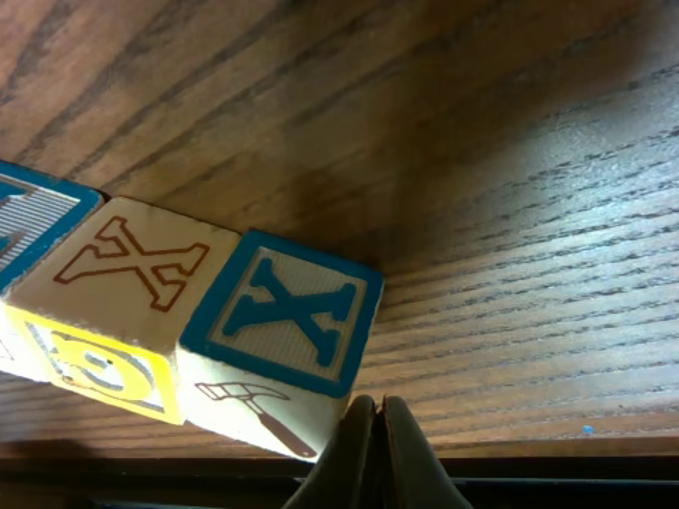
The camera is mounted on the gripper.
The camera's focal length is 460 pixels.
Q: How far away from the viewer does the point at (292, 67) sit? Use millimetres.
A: 68mm, roughly.
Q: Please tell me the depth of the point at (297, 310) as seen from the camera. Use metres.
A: Roughly 0.084m from the viewpoint.
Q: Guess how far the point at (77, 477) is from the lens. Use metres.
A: About 0.257m.
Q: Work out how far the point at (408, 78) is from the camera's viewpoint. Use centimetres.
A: 6.4cm, roughly.
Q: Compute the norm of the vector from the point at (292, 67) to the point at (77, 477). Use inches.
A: Roughly 10.8in.
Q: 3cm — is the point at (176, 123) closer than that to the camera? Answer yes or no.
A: No
